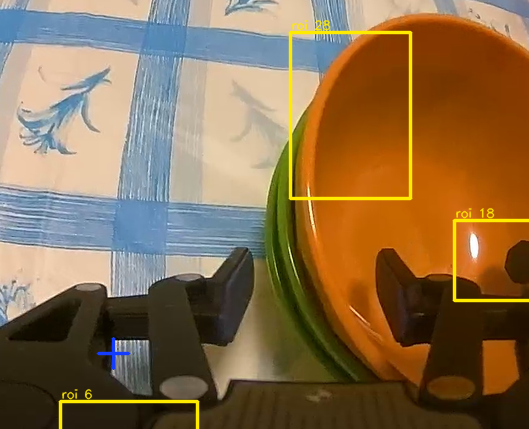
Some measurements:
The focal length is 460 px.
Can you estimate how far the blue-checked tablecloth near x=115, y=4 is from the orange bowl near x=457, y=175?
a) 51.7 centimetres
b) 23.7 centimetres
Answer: b)
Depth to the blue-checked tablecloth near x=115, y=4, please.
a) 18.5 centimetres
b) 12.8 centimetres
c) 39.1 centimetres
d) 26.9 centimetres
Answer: d)
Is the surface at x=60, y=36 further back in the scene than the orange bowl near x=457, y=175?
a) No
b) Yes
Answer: b)
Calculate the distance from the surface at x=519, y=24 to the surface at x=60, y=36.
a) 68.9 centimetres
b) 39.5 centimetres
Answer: b)
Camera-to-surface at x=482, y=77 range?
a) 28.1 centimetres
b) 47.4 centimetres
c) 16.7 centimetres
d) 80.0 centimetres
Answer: c)
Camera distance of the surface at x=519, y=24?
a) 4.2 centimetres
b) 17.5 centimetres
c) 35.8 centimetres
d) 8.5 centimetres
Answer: c)
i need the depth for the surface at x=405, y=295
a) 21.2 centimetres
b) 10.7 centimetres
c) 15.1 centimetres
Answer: b)
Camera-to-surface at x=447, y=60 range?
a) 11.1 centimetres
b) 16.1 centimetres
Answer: b)
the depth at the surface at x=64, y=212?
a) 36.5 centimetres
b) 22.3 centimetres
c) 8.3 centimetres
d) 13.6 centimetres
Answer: b)
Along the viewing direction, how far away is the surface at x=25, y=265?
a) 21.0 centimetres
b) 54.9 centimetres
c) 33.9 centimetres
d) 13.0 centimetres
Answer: a)
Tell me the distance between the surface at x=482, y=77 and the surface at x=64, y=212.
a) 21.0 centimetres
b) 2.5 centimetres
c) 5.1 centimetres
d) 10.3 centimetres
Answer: a)
